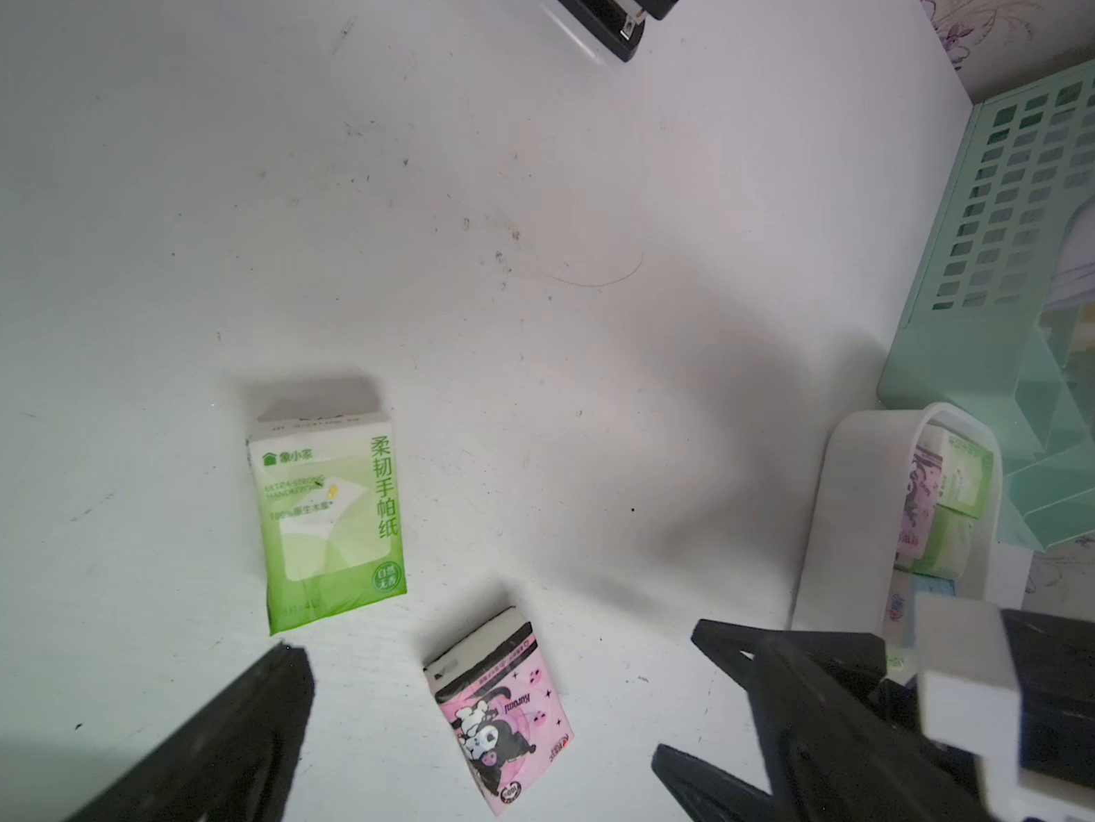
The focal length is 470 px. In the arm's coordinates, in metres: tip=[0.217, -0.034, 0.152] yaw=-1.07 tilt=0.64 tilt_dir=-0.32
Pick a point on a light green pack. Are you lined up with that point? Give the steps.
Light green pack: at (329, 522)
Spot straight below the gripper: (400, 514)
Error right in the image ≈ -0.028 m
Error up in the image ≈ 0.001 m
Image right, in the arm's axes = (cos(yaw), sin(yaw)) = (cos(-1.07), sin(-1.07)) = (0.480, -0.877)
Image up, in the arm's axes = (-sin(yaw), cos(yaw)) = (0.877, 0.480)
Move = error right · image right + error up · image up = -0.028 · (0.480, -0.877) + 0.001 · (0.877, 0.480) = (-0.013, 0.025) m
New position = tip + move = (0.217, -0.034) + (-0.013, 0.025) = (0.204, -0.009) m
Length of the move = √((-0.013)² + 0.025²) = 0.028 m
Lined up (within 0.02 m)? 0.028 ≥ 0.02, so no
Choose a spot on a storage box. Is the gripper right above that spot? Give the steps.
Storage box: at (835, 529)
Spot straight below the gripper: (400, 514)
Error right in the image ≈ 0.322 m
Error up in the image ≈ -0.054 m
Image right, in the arm's axes = (cos(yaw), sin(yaw)) = (cos(-1.07), sin(-1.07)) = (0.480, -0.877)
Image up, in the arm's axes = (-sin(yaw), cos(yaw)) = (0.877, 0.480)
Move = error right · image right + error up · image up = 0.322 · (0.480, -0.877) + (-0.054) · (0.877, 0.480) = (0.107, -0.308) m
New position = tip + move = (0.217, -0.034) + (0.107, -0.308) = (0.324, -0.342) m
Length of the move = √(0.107² + (-0.308)²) = 0.326 m
Lined up (within 0.02 m)? 0.326 ≥ 0.02, so no
